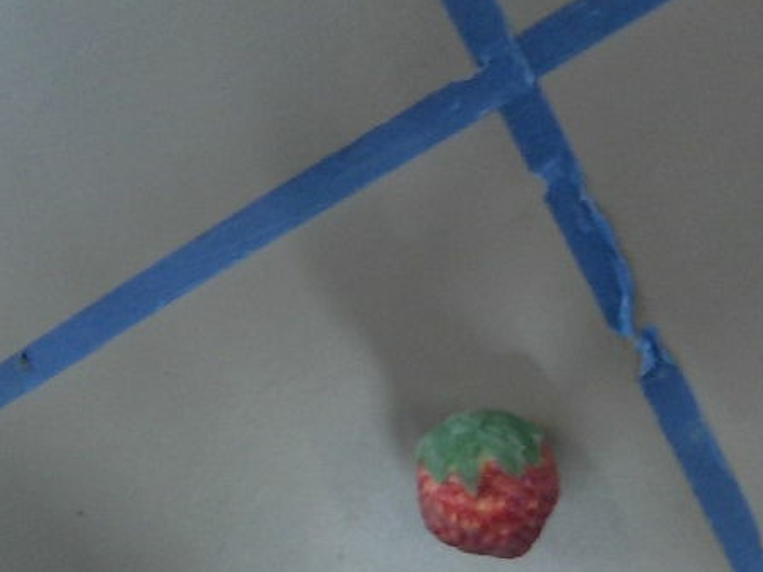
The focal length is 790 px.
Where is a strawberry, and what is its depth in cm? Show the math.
Position in the image: (489, 475)
Endpoints: (488, 410), (488, 554)
Size in pixels = 554 - 410 = 144 px
True size: about 3.1 cm
Distance = focal length * true size / size in pixels = 790 * 3.1 / 144 = 17.0 cm
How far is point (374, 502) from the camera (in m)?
0.20
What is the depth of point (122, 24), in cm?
17.7
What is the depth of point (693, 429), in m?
0.18
